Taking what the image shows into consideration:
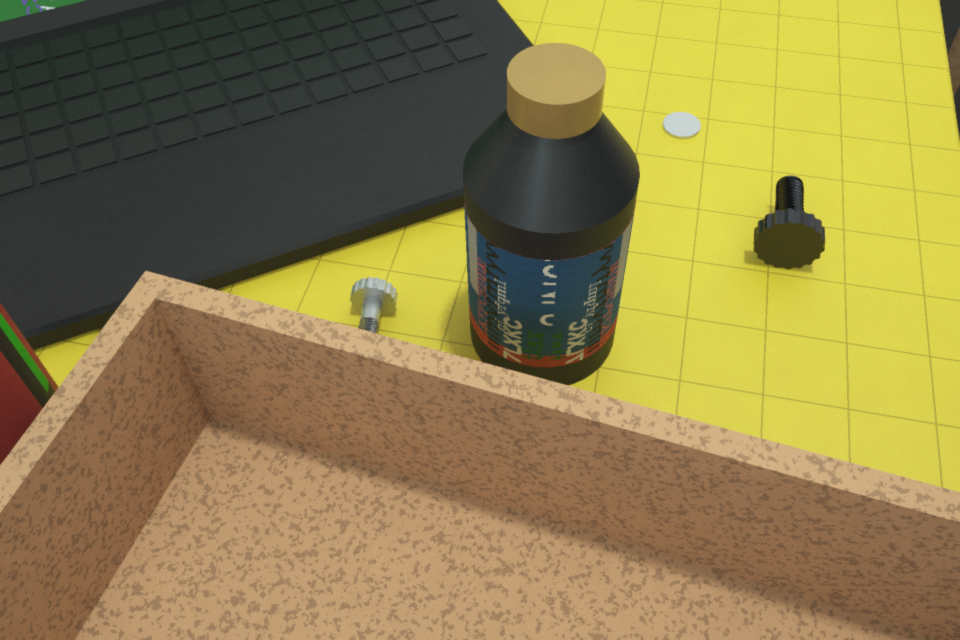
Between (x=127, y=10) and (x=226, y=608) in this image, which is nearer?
(x=226, y=608)

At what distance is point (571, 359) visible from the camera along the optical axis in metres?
0.346

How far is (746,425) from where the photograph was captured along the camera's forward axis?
0.347m

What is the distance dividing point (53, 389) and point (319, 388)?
0.285ft

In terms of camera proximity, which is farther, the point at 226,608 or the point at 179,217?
the point at 179,217

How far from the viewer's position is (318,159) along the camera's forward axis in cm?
42.6

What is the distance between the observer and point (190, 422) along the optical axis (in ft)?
1.104

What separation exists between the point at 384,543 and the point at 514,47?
0.275 meters

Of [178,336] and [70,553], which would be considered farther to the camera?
[178,336]

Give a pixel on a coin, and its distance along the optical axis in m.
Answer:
[681,125], 0.450 m

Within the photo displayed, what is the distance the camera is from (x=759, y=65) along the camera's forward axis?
481 mm

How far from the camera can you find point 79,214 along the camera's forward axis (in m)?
0.407

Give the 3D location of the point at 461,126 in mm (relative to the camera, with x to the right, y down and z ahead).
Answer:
(-9, -93, 438)

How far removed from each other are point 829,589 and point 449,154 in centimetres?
24.6

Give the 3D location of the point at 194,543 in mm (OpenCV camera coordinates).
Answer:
(-100, 78, 319)

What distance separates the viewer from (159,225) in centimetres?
40.2

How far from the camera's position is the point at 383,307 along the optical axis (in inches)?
14.88
